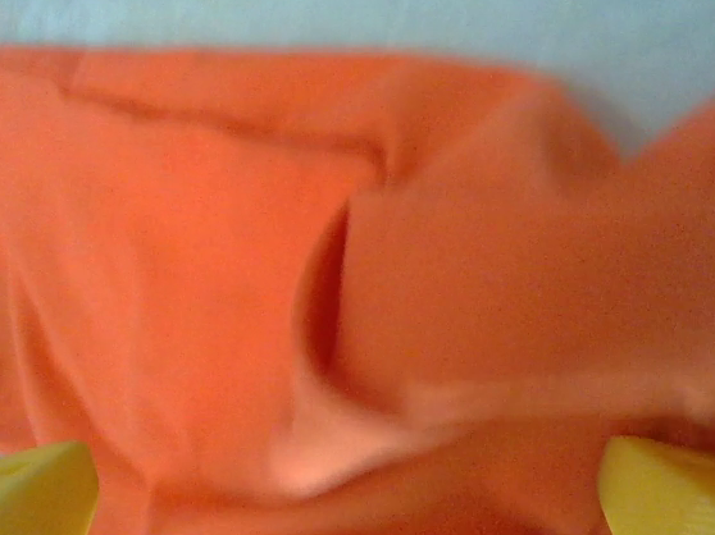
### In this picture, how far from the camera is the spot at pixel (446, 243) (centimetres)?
10.6

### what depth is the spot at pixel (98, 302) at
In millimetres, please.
224

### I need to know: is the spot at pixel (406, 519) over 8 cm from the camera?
Yes

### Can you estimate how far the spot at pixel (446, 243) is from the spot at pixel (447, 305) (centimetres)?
1.3

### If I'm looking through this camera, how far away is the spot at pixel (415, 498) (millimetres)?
122

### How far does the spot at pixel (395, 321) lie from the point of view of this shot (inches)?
4.4

